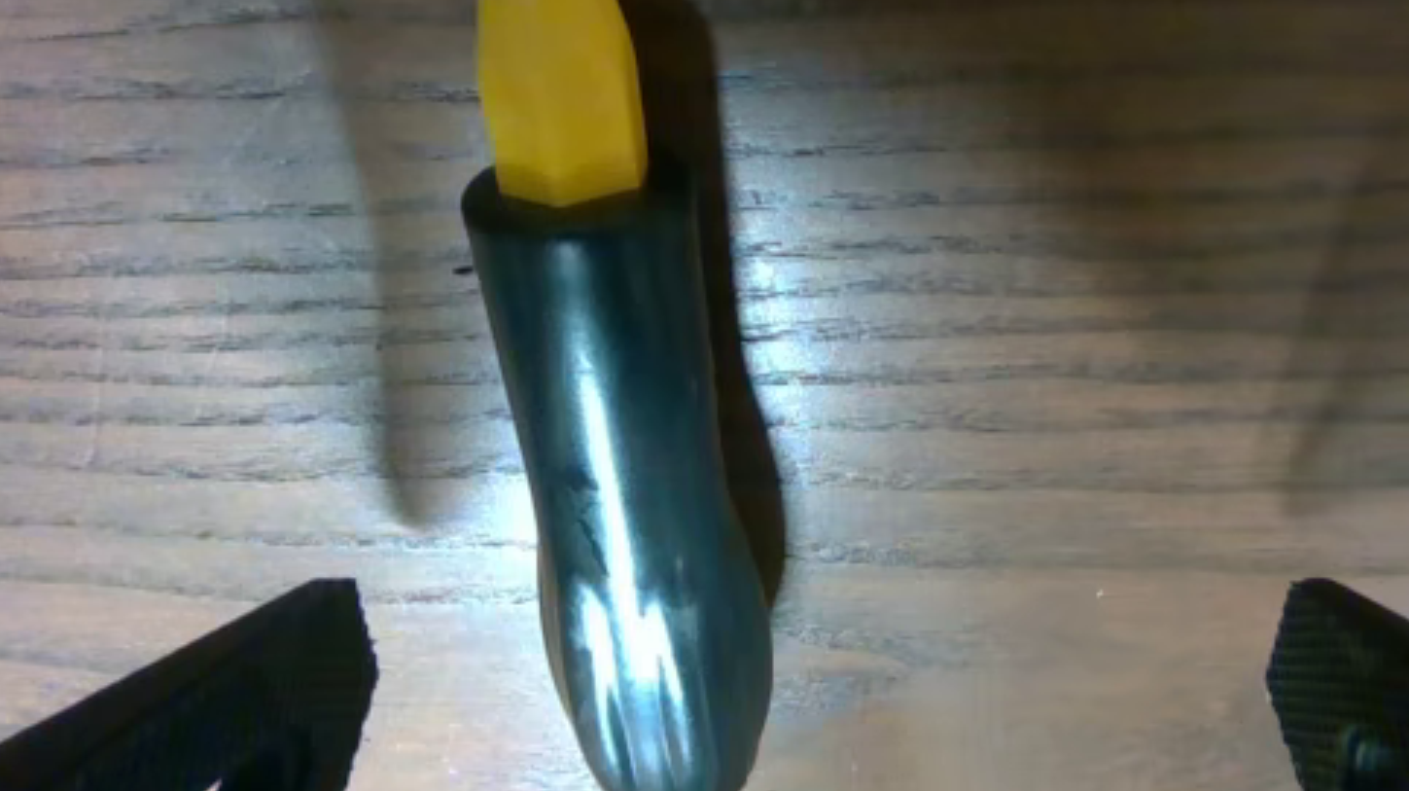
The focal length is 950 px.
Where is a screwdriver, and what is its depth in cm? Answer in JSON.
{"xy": [579, 214], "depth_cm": 6.9}
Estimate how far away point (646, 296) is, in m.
0.07
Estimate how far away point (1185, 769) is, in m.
0.13
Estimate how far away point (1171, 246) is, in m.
0.09
